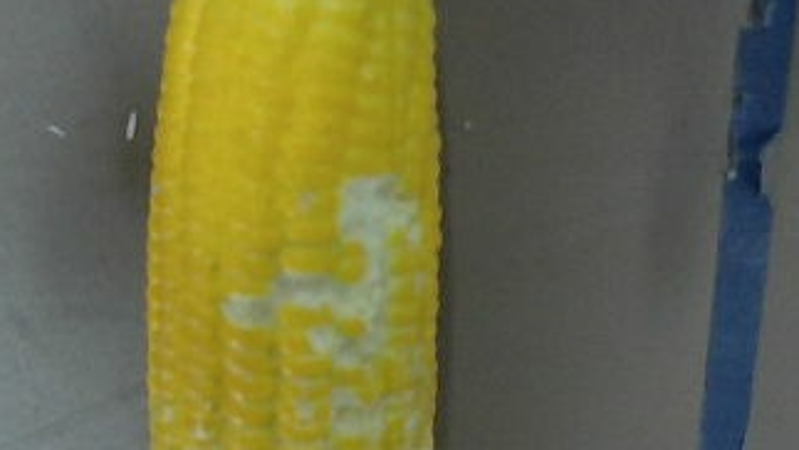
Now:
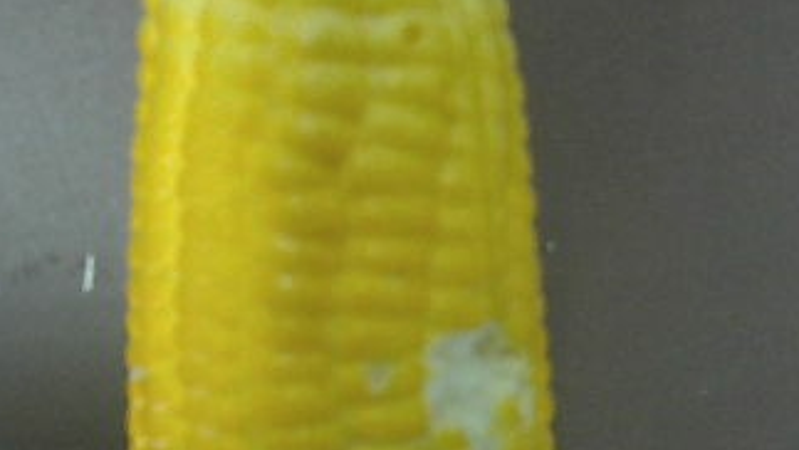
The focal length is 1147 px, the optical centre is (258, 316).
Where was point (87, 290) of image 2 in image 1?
[130, 137]
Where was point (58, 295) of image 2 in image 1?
[106, 138]
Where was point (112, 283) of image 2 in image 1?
[145, 129]
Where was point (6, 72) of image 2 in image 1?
out of view
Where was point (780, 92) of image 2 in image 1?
[638, 21]
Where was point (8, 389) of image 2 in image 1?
[66, 207]
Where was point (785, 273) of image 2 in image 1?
[634, 154]
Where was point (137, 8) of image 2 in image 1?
out of view
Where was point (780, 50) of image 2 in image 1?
out of view
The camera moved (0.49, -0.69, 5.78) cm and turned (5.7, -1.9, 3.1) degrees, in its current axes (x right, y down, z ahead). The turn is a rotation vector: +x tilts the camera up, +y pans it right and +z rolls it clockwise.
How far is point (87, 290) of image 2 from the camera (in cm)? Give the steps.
Same point in image 1: (130, 137)
Lens distortion: small
Corrected for the turn = (130, 137) rotated by (-5.7, 1.9, -3.1) degrees = (163, 259)
Parallax in x = 163 - 87 = 76 px
Pixels from centre = 163 - 258 = -95 px
Depth = (focal length * move right - pixels from centre * move ahead) / parallax = (1147 * 0.49 - (-95) * 5.78) / 76 = (562.03 - (-549.1)) / 76 = 1111.13 / 76 = 14.6 cm
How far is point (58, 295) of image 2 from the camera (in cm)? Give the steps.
Same point in image 1: (106, 138)
Lens distortion: small
Corrected for the turn = (106, 138) rotated by (-5.7, 1.9, -3.1) degrees = (140, 261)
Parallax in x = 140 - 58 = 82 px
Pixels from centre = 140 - 258 = -118 px
Depth = (focal length * move right - pixels from centre * move ahead) / parallax = (1147 * 0.49 - (-118) * 5.78) / 82 = (562.03 - (-682.04)) / 82 = 1244.07 / 82 = 15.2 cm
